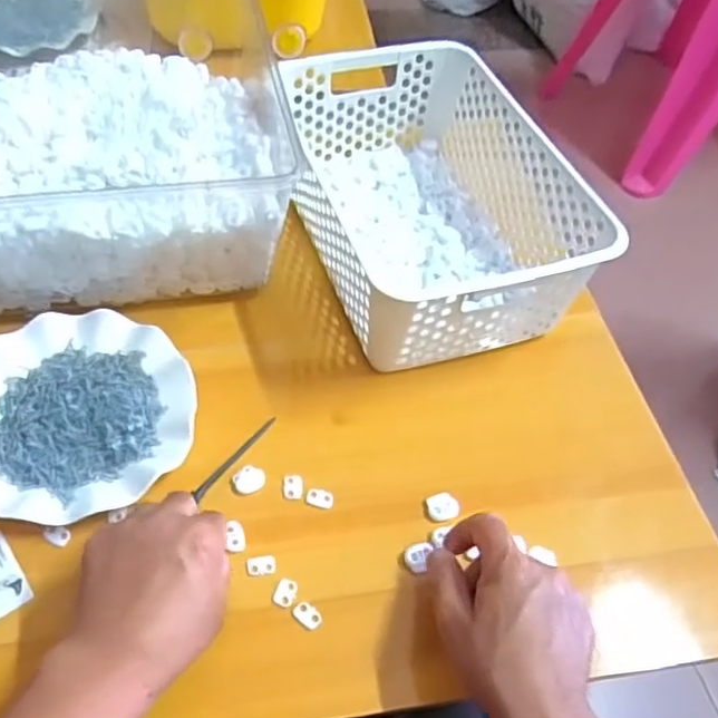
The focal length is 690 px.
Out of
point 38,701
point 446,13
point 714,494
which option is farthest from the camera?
point 446,13

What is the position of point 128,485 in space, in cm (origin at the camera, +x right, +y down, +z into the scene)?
(-16.2, 8.9, 47.2)

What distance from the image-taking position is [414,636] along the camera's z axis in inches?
19.12

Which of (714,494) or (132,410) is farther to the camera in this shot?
(714,494)

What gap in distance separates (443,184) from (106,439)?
42.4cm

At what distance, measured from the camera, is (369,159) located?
0.733 meters

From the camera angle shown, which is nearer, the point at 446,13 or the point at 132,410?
the point at 132,410

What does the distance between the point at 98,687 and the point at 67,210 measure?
0.353 m

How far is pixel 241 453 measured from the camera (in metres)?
0.516

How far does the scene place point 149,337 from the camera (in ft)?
1.807

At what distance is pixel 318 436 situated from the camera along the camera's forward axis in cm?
54.3

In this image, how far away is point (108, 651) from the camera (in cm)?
34.3

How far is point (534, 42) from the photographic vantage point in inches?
76.62

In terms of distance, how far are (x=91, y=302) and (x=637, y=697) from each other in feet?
2.934

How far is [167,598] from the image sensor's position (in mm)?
363

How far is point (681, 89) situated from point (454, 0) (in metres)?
0.767

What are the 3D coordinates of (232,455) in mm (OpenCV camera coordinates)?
(-96, 73, 513)

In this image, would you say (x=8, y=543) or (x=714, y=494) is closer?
(x=8, y=543)

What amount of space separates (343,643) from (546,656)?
5.65 inches

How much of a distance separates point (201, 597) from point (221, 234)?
28.1 cm

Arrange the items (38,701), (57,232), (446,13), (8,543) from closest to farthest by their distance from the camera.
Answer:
(38,701) → (8,543) → (57,232) → (446,13)

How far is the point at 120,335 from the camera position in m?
0.553

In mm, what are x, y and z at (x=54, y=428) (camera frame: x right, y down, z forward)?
(-226, 52, 493)
